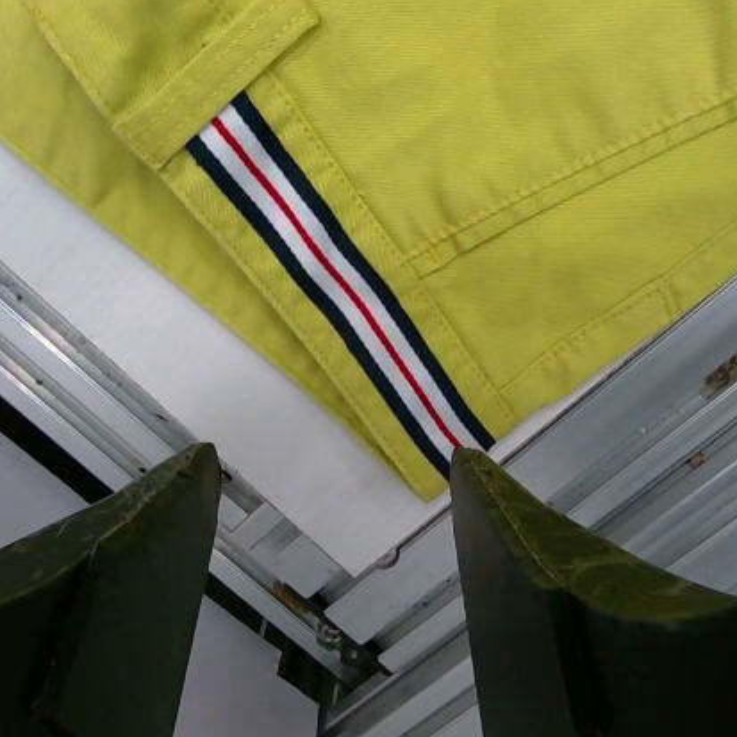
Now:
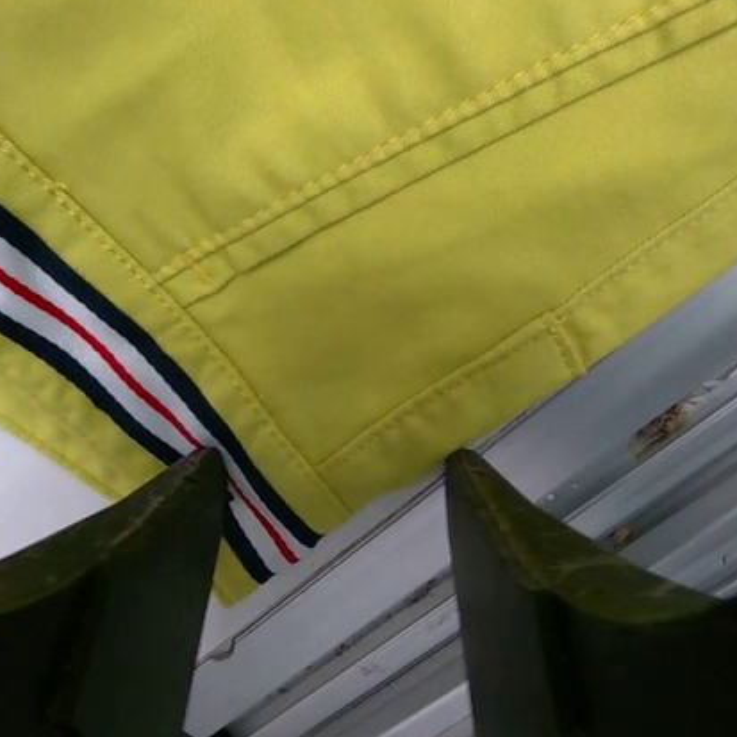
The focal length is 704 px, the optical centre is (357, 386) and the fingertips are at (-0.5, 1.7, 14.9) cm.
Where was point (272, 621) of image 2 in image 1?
[432, 532]
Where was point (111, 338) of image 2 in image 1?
[370, 298]
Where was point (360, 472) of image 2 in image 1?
[529, 392]
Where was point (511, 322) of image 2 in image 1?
[634, 283]
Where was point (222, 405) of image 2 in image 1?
[438, 349]
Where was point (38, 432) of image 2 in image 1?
[295, 364]
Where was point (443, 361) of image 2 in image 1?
[588, 310]
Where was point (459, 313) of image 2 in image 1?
[601, 277]
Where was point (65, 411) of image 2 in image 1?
[327, 353]
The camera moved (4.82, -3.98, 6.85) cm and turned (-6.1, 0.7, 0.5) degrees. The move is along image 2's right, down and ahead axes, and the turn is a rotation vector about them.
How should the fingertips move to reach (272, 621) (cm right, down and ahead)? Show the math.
Same point in image 1: (432, 532)
Lens distortion: small
With the camera's turn undone = (432, 532) rotated by (6.1, -0.7, -0.5) degrees = (423, 454)
Shift in y = 454 - 621 = -167 px
Pixels from centre = 454 - 386 = 68 px
Depth = (focal length * move down - pixels from centre * move ahead) / shift = (704 * (-3.98) - 68 * 6.85) / (-167) = (-2801.92 - 465.8) / (-167) = -3267.72 / (-167) = 19.6 cm
Right of the camera = (x - centre x) * depth / focal length = (272 - 357) * 19.6 / 704 = -2.4 cm
Down from the camera = (y - centre y) * depth / focal length = (621 - 386) * 19.6 / 704 = 6.5 cm
Offset = (right, down, depth) - fingertips = (-2.4, 6.5, 19.6) - (-0.5, 1.7, 14.9) = (-1.9, 4.8, 4.7) cm
Would the fingertips close on that exact spot? no
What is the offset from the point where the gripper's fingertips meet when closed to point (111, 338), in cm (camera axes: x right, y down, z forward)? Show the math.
Same point in image 1: (370, 298)
Lens distortion: small
With the camera's turn undone = (370, 298) rotated by (6.1, -0.7, -0.5) degrees = (360, 220)
Shift in x = 360 - 111 = 249 px
Pixels from centre = 360 - 357 = 3 px
Depth = (focal length * move right - pixels from centre * move ahead) / shift = (704 * 4.82 - 3 * 6.85) / 249 = (3393.28 - 20.55) / 249 = 3372.73 / 249 = 13.5 cm
Right of the camera = (x - centre x) * depth / focal length = (111 - 357) * 13.5 / 704 = -4.7 cm
Down from the camera = (y - centre y) * depth / focal length = (338 - 386) * 13.5 / 704 = -0.9 cm
Offset = (right, down, depth) - fingertips = (-4.7, -0.9, 13.5) - (-0.5, 1.7, 14.9) = (-4.2, -2.6, -1.4) cm
Would the fingertips close on that exact spot? no
